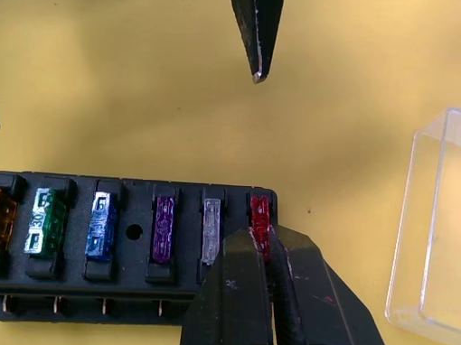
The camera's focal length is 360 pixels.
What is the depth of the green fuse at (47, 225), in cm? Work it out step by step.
Physical span ~ 2.0 cm
Edges: (40, 257), (55, 190)
Span in the image = sqrt((55 - 40)**2 + (257 - 190)**2) = 69 px
Depth = focal length * physical span / span in the image = 360 * 2.0 / 69 = 10.4 cm
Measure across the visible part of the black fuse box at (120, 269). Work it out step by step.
Physical span ~ 4.6 cm
Edges: (119, 322), (123, 179)
Span in the image = sqrt((123 - 119)**2 + (322 - 179)**2) = 143 px
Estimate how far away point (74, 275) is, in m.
0.104
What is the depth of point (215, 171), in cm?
14.6
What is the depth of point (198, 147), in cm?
14.9
